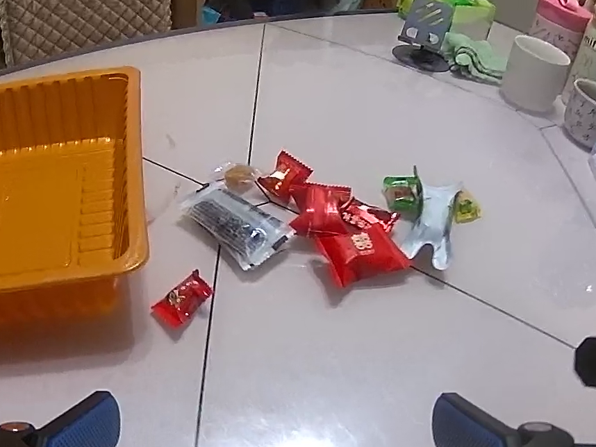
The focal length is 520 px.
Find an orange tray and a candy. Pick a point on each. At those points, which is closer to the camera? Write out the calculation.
Orange tray: pixel (10, 213), depth: about 41.4 cm
Candy: pixel (183, 300), depth: about 35.0 cm
Comparison: 35.0 < 41.4
Closer to the camera: candy
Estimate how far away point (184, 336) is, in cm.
35.1
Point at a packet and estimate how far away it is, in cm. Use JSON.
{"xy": [249, 232], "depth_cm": 39.1}
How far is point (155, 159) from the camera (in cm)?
48.0
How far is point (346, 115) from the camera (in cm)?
56.4
